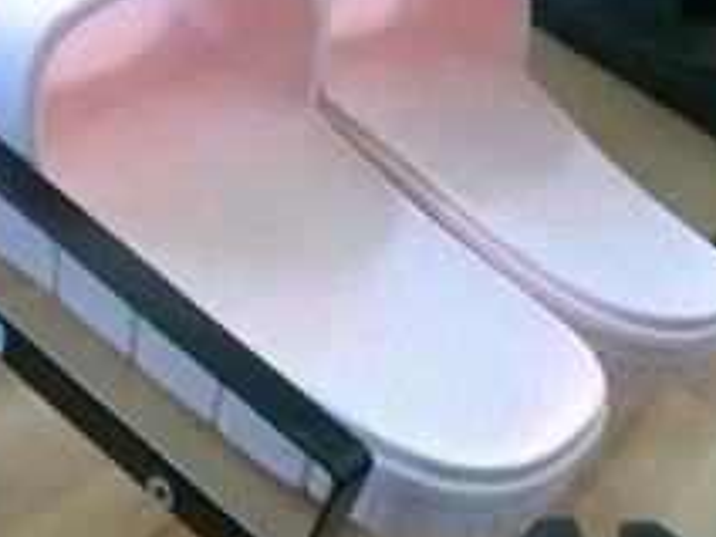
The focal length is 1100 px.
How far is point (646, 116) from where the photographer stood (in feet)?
1.466

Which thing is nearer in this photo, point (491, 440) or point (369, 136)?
point (491, 440)

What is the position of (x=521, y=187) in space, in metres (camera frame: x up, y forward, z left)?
(0.024, 0.326, -0.049)

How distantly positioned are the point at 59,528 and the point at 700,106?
0.299 meters

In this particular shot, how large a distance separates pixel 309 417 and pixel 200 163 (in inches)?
3.49

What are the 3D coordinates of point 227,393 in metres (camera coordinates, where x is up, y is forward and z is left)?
(-0.024, 0.213, 0.024)

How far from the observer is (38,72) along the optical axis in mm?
236

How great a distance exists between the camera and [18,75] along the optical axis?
0.772 ft

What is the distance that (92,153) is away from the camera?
0.260 metres

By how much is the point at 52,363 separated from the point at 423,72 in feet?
0.505

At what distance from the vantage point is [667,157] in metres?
0.427

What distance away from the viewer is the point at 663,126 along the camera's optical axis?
44.6cm

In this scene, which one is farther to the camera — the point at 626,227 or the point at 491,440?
the point at 626,227

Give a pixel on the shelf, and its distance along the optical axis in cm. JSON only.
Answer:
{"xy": [21, 336], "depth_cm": 24.6}

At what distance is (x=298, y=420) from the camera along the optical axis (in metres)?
0.208

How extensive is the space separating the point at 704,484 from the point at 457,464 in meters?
0.346

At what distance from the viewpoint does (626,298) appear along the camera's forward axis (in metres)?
0.292
